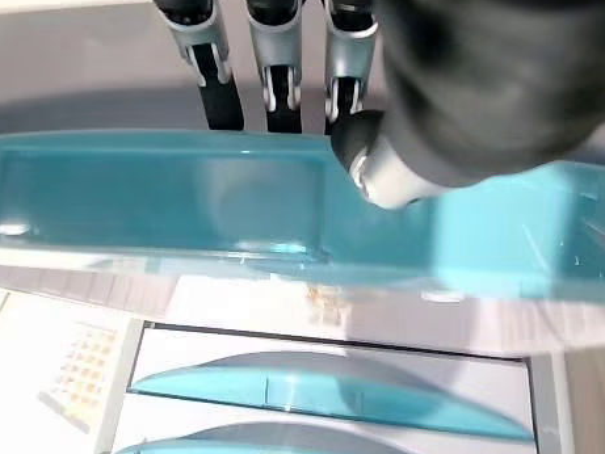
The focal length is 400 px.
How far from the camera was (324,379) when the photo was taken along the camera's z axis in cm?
40.4

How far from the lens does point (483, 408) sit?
37.6 cm

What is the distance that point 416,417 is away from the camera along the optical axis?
1.259 feet

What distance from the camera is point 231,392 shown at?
1.363 ft

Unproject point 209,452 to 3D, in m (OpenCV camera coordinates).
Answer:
(-0.090, 0.218, 0.394)

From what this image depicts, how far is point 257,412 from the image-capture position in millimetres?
403

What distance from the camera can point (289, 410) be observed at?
15.65 inches

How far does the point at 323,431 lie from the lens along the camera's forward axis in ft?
1.26

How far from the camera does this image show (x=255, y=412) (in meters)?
0.40

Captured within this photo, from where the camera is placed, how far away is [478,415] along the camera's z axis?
14.83 inches
